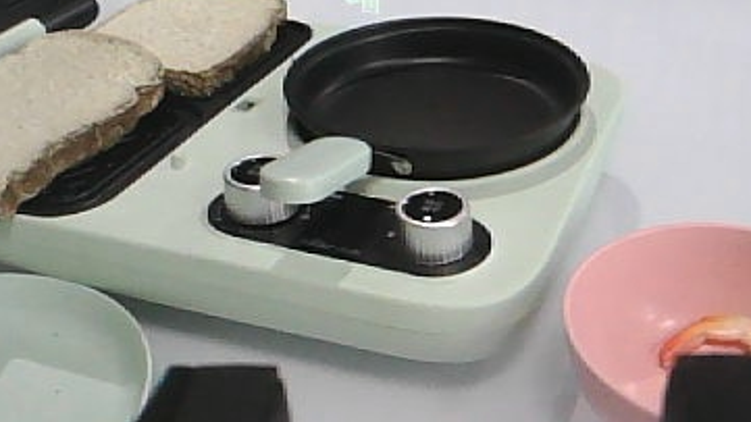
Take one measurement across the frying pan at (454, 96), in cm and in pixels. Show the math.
Actual span ≈ 15.6 cm
Opposite edges: (286, 97), (585, 97)
Span in the image = 585 - 286 = 299 px
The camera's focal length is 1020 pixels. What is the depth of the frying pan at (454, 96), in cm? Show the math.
Distance from the camera = focal length · actual span / span in the image = 1020 · 15.6 / 299 = 53.2 cm
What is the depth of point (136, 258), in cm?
45.3
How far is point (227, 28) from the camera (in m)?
0.63
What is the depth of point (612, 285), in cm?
43.8
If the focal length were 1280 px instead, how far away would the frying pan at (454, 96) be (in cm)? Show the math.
Distance from the camera = focal length · actual span / span in the image = 1280 · 15.6 / 299 = 66.8 cm
